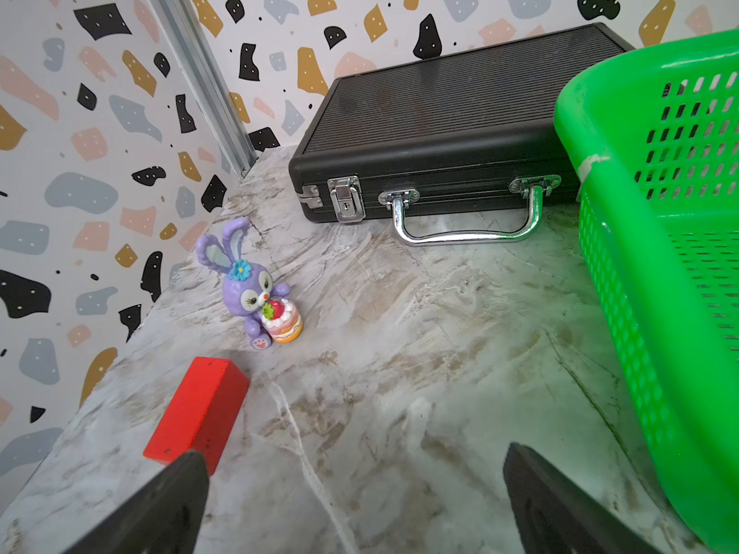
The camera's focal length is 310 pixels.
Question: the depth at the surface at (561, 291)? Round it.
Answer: 21cm.

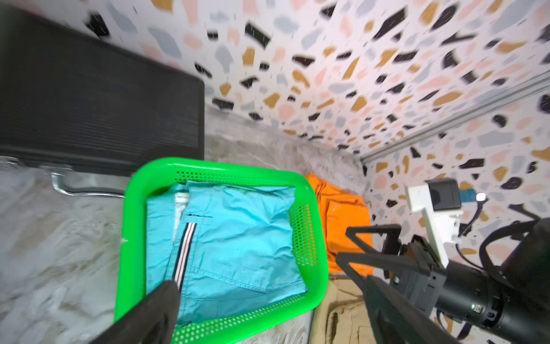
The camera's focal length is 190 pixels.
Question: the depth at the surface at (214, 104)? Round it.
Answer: 50cm.

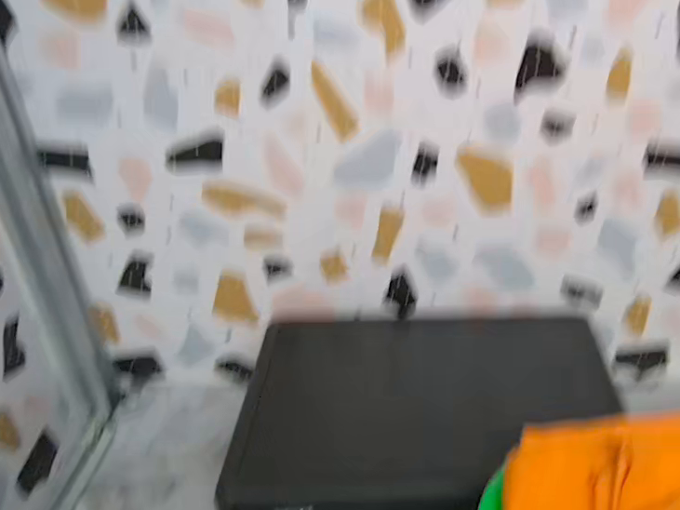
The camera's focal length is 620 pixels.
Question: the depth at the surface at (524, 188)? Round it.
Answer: 51cm.

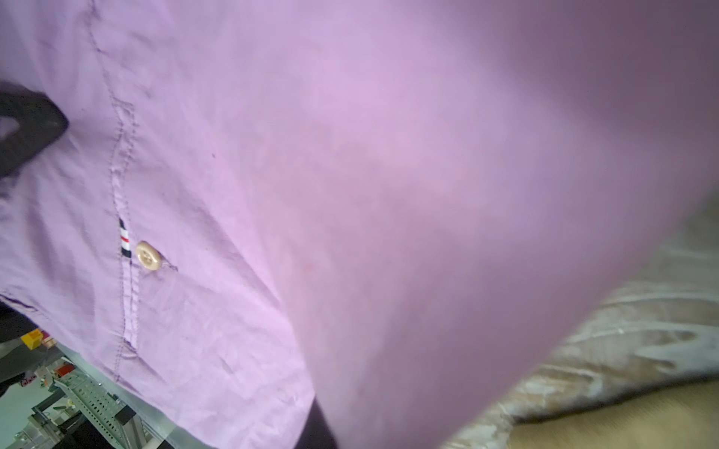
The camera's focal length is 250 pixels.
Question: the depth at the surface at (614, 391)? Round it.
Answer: 13cm.

